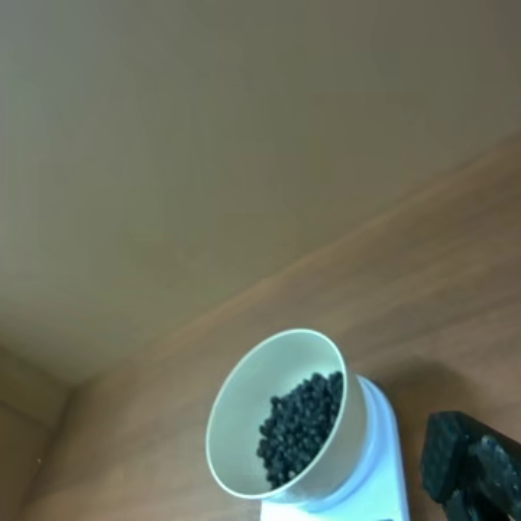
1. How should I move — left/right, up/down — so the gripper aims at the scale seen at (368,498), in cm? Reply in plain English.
13.3 cm right and 27.9 cm down to line up with the scale.
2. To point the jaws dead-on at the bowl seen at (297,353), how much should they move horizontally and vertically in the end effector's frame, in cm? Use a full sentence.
It's 8.9 cm right and 22.5 cm down in the gripper's frame.
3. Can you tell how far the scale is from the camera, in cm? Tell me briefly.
Close to 39.7 cm.
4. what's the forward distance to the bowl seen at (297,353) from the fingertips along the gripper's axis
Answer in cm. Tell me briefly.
The bowl seen at (297,353) is 33.9 cm ahead.
